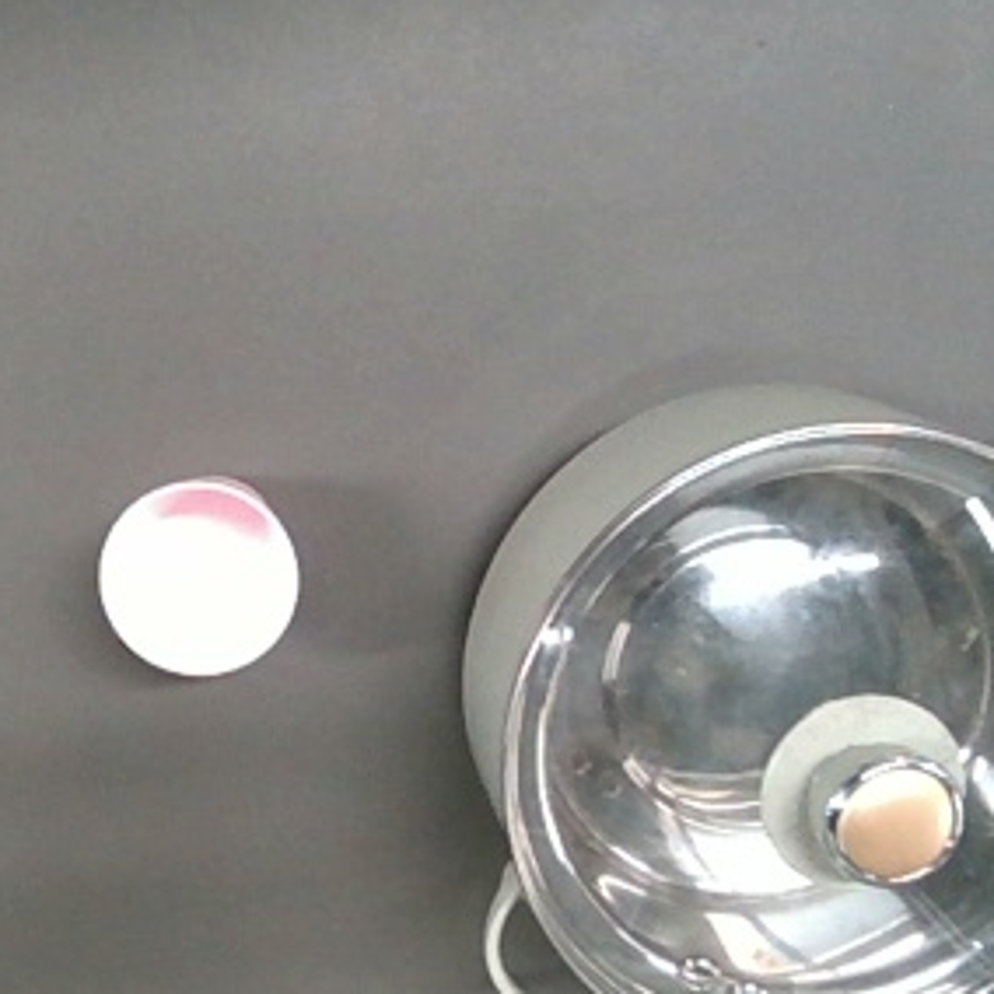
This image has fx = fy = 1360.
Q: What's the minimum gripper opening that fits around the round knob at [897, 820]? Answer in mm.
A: 43 mm
